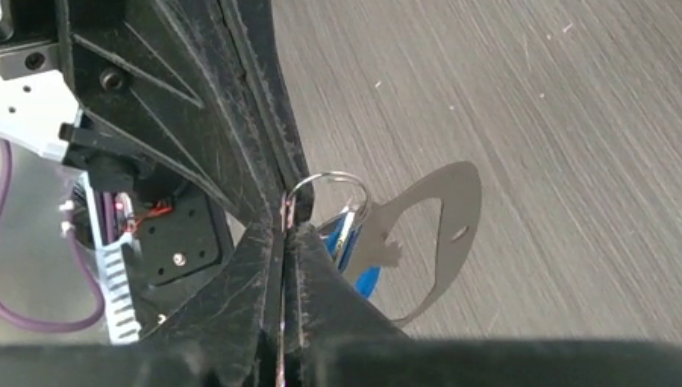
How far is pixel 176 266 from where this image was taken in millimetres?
559

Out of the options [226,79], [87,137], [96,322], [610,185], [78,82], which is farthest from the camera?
[96,322]

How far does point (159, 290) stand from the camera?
0.56 meters

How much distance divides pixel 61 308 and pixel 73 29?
0.47m

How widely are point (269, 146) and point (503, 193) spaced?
1.300ft

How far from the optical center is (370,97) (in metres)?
0.58

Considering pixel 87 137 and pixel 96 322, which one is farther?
pixel 96 322

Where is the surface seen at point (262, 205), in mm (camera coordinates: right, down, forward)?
(-19, 3, 157)

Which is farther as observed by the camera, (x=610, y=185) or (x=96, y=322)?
(x=96, y=322)

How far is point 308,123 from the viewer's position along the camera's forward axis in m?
0.59

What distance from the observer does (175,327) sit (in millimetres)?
86

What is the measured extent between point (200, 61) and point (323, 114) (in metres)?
0.44

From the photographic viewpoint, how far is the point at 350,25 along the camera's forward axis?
0.61 metres

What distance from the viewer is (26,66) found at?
183 millimetres

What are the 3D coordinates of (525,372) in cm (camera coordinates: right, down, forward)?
(0.9, 0.9, 3.5)

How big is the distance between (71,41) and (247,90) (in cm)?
5.5

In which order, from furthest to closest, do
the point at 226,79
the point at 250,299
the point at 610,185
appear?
1. the point at 610,185
2. the point at 226,79
3. the point at 250,299

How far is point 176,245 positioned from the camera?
56.5 centimetres

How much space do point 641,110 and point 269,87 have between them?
445mm

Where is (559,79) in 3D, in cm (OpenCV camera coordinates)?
(17.9, -9.4, 54.7)

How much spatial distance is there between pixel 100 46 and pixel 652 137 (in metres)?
0.46

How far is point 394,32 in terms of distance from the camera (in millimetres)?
598

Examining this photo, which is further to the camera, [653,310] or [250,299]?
[653,310]
